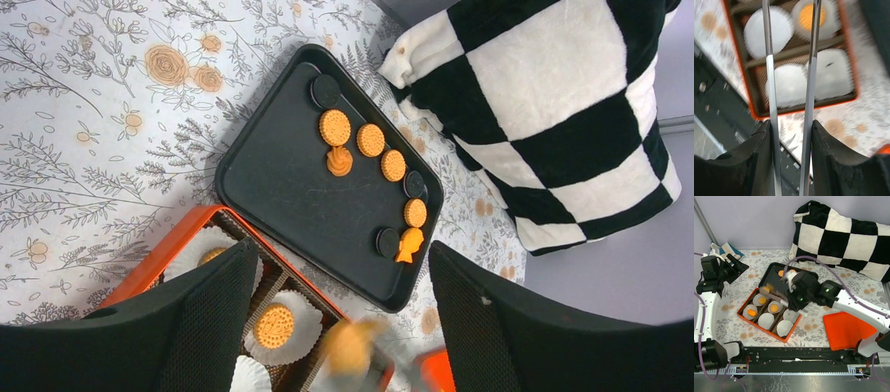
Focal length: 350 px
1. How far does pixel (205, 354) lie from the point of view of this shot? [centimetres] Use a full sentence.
Looking through the camera, pixel (205, 354) is about 10 centimeters away.
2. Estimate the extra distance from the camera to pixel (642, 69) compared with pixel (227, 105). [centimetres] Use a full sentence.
Behind pixel (227, 105), at a greater camera distance, sits pixel (642, 69), by 6 centimeters.
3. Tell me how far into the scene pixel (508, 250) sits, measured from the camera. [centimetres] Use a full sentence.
The distance from the camera to pixel (508, 250) is 81 centimeters.
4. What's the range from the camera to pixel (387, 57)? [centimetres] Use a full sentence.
In camera coordinates, pixel (387, 57) has a depth of 50 centimeters.
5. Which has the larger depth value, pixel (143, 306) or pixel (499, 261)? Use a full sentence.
Of pixel (143, 306) and pixel (499, 261), the one sitting further away is pixel (499, 261).
